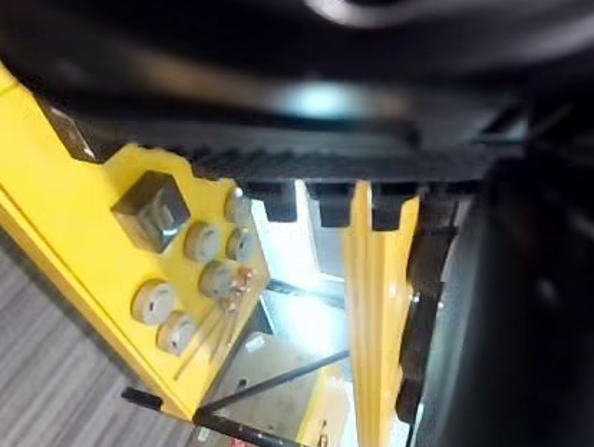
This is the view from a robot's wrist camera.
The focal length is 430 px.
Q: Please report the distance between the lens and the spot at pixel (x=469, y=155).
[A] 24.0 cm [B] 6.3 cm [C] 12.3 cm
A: B
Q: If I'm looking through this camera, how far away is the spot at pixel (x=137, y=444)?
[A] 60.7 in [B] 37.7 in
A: A
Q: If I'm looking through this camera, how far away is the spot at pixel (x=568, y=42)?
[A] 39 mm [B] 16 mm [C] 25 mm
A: A
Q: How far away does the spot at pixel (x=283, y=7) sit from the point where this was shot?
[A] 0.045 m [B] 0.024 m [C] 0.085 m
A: A
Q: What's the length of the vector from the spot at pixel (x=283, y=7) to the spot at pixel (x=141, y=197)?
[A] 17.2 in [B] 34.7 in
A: B
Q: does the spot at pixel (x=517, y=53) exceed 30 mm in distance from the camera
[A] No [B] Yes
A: B
